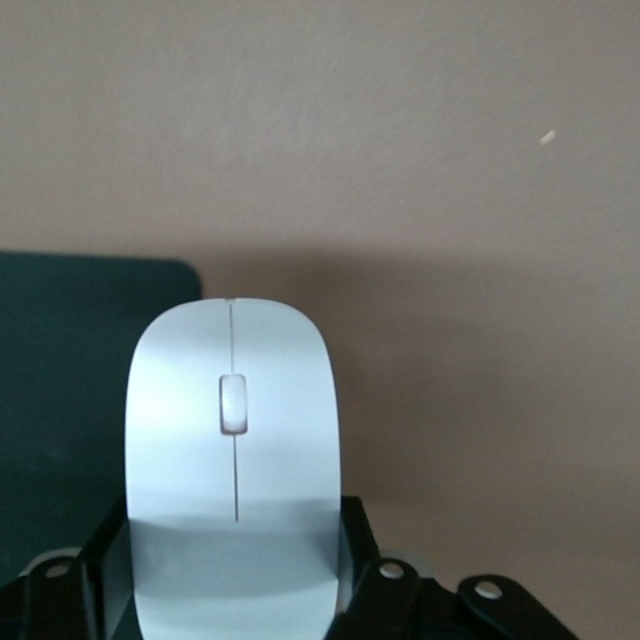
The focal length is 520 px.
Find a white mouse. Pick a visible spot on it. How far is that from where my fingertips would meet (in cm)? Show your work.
Where the fingertips would meet: at (238, 521), depth ≈ 16.4 cm
White mouse: at (232, 450), depth ≈ 14.0 cm
Forward = object depth - fingertip depth = 14.0 - 16.4 = -2.4 cm
Right of the fingertips ≈ 0.0 cm
Down from the fingertips ≈ -2.9 cm
Total distance = sqrt(forward^2 + right^2 + down^2) = sqrt((-2.4)^2 + 0.0^2 + (-2.9)^2) = 3.8 cm
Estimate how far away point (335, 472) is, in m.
0.140
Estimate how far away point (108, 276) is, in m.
0.208
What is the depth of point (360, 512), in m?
0.142
